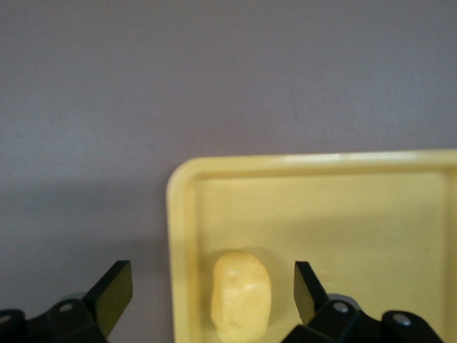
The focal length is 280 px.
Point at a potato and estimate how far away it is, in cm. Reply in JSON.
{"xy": [241, 296], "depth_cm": 27.2}
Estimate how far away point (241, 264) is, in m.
0.283
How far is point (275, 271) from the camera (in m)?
0.305
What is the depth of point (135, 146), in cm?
29.0
